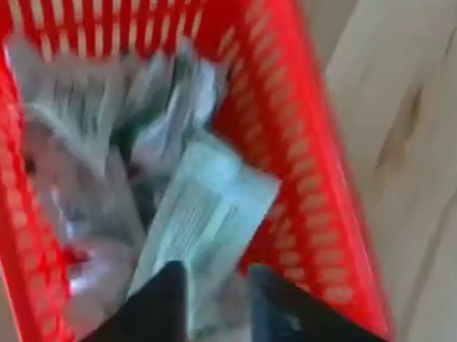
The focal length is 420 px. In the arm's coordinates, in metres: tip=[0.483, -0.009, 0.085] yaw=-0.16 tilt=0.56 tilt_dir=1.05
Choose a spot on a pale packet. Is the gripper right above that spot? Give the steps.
Pale packet: at (205, 222)
Spot straight below the gripper: (168, 287)
Gap right in the picture ≈ 0.006 m
Gap up in the picture ≈ 0.022 m
Picture right, in the arm's axes = (cos(yaw), sin(yaw)) = (cos(-0.16), sin(-0.16)) = (0.987, -0.159)
Picture up, in the arm's axes = (-sin(yaw), cos(yaw)) = (0.159, 0.987)
Move = gap right × picture right + gap up × picture up = 0.006 × (0.987, -0.159) + 0.022 × (0.159, 0.987) = (0.009, 0.021) m
New position = tip + move = (0.483, -0.009) + (0.009, 0.021) = (0.492, 0.012) m
Distance to move = √(0.009² + 0.021²) = 0.023 m
Lined up (within 0.02 m)? 0.023 ≥ 0.02, so no
